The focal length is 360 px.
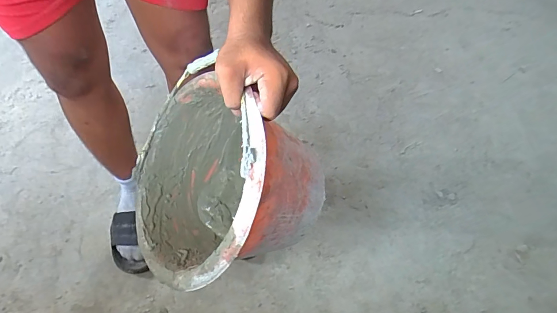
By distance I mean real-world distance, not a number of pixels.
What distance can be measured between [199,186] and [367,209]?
60.3cm

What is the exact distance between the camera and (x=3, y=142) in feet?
3.762

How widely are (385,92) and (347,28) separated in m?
0.380

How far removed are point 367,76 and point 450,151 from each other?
1.308ft

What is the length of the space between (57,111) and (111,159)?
1.691 ft

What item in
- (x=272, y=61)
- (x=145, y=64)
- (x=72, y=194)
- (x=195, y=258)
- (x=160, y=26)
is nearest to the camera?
(x=272, y=61)

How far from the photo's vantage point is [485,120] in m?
1.241

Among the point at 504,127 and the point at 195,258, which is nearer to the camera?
the point at 195,258

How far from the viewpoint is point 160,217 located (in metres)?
0.569

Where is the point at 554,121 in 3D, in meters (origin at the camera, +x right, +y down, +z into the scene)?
(0.859, -0.108, 1.126)

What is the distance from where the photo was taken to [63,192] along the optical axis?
106.6cm

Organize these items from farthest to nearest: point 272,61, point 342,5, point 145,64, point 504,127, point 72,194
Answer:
point 342,5 → point 145,64 → point 504,127 → point 72,194 → point 272,61

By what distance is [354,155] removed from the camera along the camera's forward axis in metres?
1.147

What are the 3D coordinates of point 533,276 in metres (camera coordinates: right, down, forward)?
(0.671, 0.316, 0.954)

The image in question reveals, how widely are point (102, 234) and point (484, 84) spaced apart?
1.363 meters

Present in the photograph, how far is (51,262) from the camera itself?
967 millimetres

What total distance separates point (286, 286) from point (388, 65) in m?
0.900

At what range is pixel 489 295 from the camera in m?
0.924

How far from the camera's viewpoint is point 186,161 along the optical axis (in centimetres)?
61.2

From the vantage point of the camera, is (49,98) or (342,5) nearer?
(49,98)

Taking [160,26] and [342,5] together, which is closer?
[160,26]

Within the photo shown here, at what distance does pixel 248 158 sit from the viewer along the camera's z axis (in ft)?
1.281

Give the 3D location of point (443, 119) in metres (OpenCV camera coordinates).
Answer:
(0.567, -0.125, 1.239)
